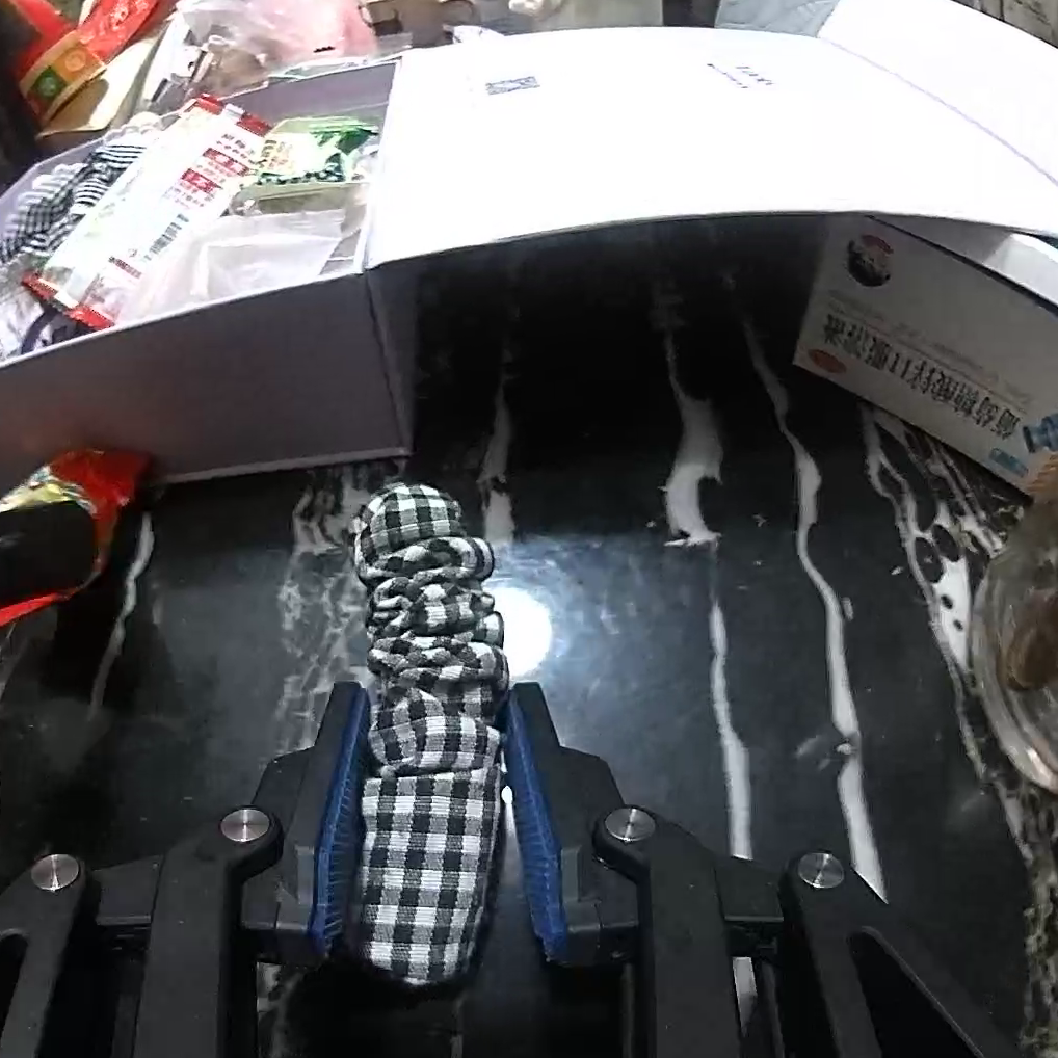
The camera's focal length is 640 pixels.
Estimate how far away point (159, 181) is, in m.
0.229
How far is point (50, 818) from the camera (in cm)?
12.6
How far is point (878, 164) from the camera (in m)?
0.118
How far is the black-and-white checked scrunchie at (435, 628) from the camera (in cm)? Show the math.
Actual size ≈ 2.2 cm
Opposite edges: (370, 733), (498, 735)
Size in pixels = √((498 − 370)² + (735 − 733)²) = 128 px
Depth = focal length × actual size ÷ size in pixels = 640 × 2.2 ÷ 128 = 11.0 cm
